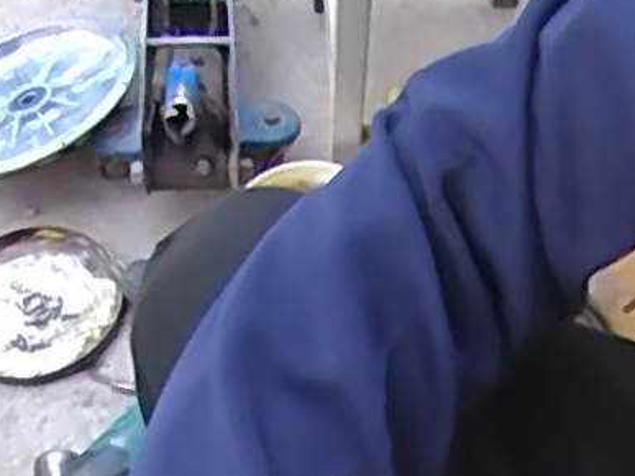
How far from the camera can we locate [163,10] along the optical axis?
38.38 inches

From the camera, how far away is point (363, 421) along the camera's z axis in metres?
0.335

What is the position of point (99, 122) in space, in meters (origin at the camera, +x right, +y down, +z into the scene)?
(-0.186, -0.099, 0.923)

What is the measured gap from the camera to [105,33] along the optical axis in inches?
40.60

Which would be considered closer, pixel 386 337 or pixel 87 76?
pixel 386 337

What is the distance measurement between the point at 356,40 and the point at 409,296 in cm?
46.7

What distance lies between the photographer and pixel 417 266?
0.345 m

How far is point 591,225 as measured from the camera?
13.44 inches

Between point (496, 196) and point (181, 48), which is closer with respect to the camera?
point (496, 196)

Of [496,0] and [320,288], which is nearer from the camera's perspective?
[320,288]

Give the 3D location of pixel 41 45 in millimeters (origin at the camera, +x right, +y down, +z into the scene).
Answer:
(-268, -187, 1042)

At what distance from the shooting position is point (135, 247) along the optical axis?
911 millimetres

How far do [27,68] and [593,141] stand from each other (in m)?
0.793

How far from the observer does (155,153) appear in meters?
0.889

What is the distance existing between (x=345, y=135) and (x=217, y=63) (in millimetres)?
160

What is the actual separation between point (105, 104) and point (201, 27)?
0.118m

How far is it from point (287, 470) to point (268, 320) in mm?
47

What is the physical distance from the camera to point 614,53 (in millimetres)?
322

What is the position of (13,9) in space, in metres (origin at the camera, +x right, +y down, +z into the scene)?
(-0.318, -0.240, 1.121)

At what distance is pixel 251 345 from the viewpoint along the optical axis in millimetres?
341

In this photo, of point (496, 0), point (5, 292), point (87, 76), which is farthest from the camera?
point (496, 0)

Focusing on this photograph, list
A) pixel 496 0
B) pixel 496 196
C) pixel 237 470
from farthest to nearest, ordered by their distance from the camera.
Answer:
pixel 496 0 → pixel 496 196 → pixel 237 470

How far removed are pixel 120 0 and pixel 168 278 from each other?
72.7cm
